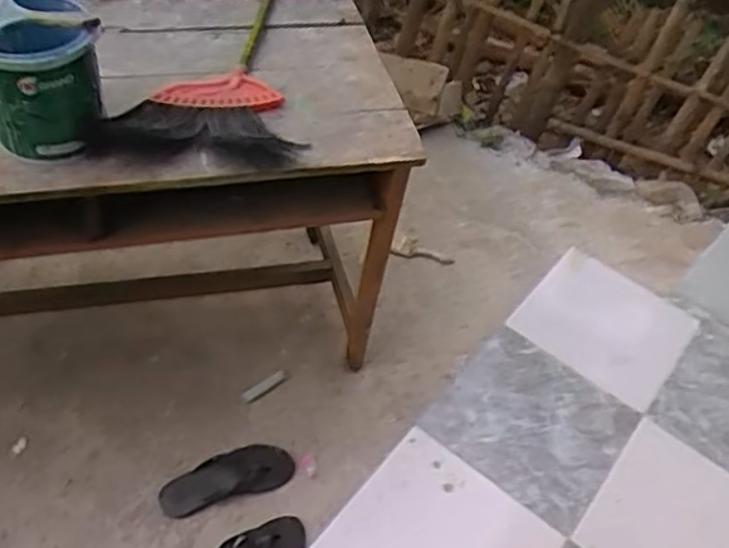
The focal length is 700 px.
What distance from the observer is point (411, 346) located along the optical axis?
1.813 meters

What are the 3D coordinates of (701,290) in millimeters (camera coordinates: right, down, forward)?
(899, 46, 1913)

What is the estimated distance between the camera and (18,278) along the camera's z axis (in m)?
1.869

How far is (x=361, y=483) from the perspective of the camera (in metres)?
1.525

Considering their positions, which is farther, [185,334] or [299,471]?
[185,334]

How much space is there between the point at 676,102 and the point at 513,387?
131.7cm

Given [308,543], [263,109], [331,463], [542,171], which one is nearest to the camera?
[263,109]

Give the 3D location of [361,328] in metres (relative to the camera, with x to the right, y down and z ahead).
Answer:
(-0.008, 0.126, 1.616)

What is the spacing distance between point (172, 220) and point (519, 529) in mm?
939

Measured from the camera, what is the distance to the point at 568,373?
1756mm

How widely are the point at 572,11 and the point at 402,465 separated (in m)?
1.751

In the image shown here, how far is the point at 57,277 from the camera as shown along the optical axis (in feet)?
6.161

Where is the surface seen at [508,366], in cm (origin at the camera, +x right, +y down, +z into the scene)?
(35.0, 22.6, 172.6)

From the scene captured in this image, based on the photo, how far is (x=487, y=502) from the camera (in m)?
1.501

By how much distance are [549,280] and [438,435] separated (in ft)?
1.971

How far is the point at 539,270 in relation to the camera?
2.027m

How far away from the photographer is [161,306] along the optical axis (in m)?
1.712

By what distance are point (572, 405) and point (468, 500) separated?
1.222 ft

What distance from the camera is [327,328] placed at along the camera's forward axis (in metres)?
1.826

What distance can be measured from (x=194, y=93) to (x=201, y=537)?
0.878 meters

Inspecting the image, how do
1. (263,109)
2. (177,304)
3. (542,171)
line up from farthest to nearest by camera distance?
(542,171) > (177,304) > (263,109)

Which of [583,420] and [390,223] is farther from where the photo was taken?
[583,420]
